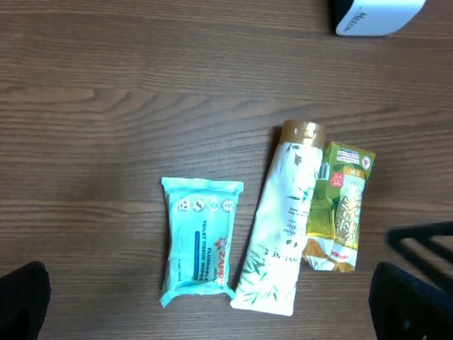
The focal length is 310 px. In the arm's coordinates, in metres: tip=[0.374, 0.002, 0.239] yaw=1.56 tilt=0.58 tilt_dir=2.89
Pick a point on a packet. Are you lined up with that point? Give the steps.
Packet: at (201, 199)
Going straight down, the gripper lands at: (170, 227)
Error right in the image ~ 0.032 m
Error up in the image ~ 0.028 m
Image right, in the arm's axes = (cos(yaw), sin(yaw)) = (cos(1.56), sin(1.56)) = (0.011, 1.000)
Image up, in the arm's axes = (-sin(yaw), cos(yaw)) = (-1.000, 0.011)
Move = error right * image right + error up * image up = 0.032 * (0.011, 1.000) + 0.028 * (-1.000, 0.011) = (-0.028, 0.032) m
New position = tip + move = (0.374, 0.002) + (-0.028, 0.032) = (0.346, 0.034) m
Distance to move = sqrt((-0.028)**2 + 0.032**2) = 0.043 m
Lined up (within 0.02 m)? 0.043 >= 0.02, so no
